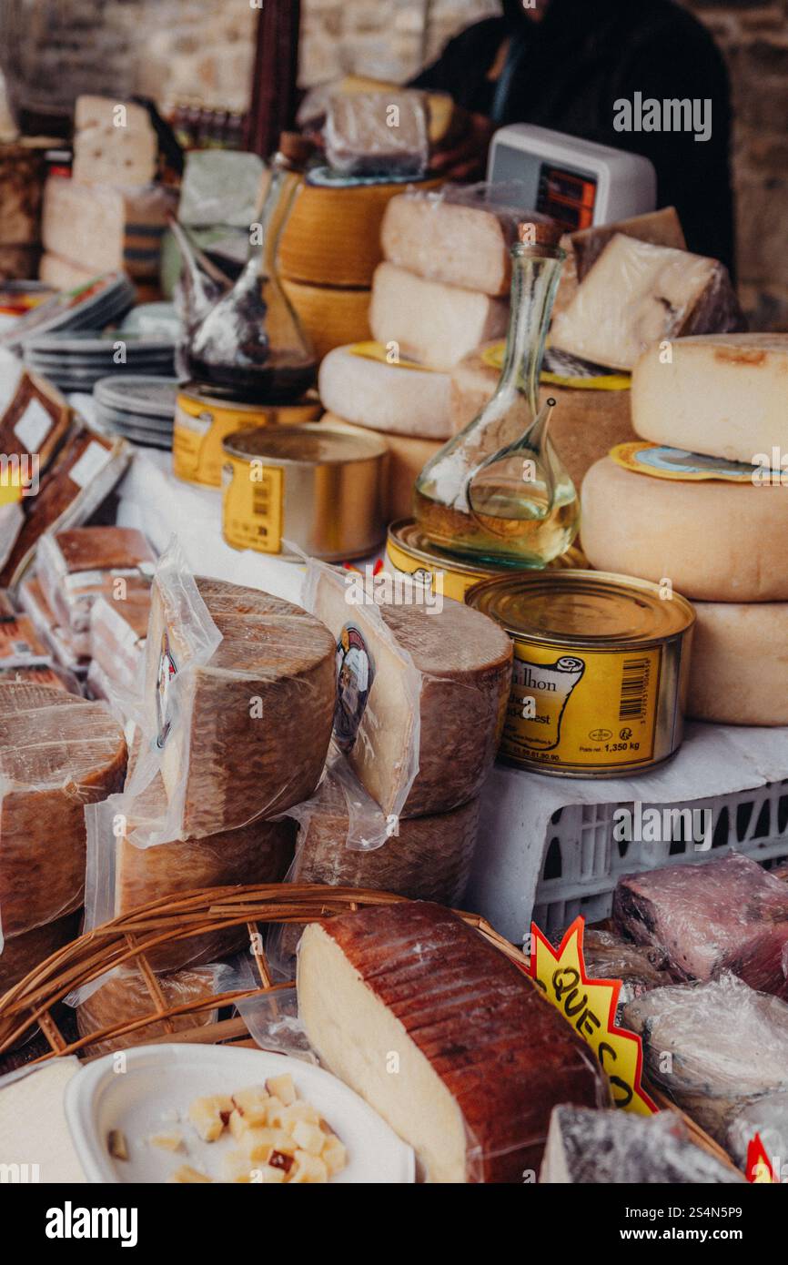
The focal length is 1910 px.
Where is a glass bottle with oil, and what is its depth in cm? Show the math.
Position in the image: (509, 441)
Edge pixels: (489, 561), (541, 224)
Span in the image = √((541 - 489)² + (561 - 224)²) = 341 px
Physical span ≈ 25.6 cm
Distance = focal length · physical span / span in the image = 1910 · 25.6 / 341 = 143.4 cm
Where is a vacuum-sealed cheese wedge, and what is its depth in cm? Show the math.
Position in the image: (440, 1037)
Edge pixels: (311, 924), (547, 1134)
Span in the image = √((547 - 311)² + (1134 - 924)²) = 316 px
Physical span ≈ 17.7 cm
Distance = focal length · physical span / span in the image = 1910 · 17.7 / 316 = 107.0 cm
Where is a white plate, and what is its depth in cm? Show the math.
Position in the image: (198, 1074)
Edge pixels: (65, 1102), (411, 1150)
Span in the image = √((411 - 65)² + (1150 - 1102)²) = 349 px
Physical span ≈ 19.6 cm
Distance = focal length · physical span / span in the image = 1910 · 19.6 / 349 = 107.3 cm
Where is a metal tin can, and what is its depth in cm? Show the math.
Position in the image: (591, 670)
Edge pixels: (550, 573), (634, 773)
Span in the image = √((634 - 550)² + (773 - 573)²) = 217 px
Physical span ≈ 14.9 cm
Distance = focal length · physical span / span in the image = 1910 · 14.9 / 217 = 131.1 cm
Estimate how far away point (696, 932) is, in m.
1.239
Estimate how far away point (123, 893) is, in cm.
123.4
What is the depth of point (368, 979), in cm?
109.3
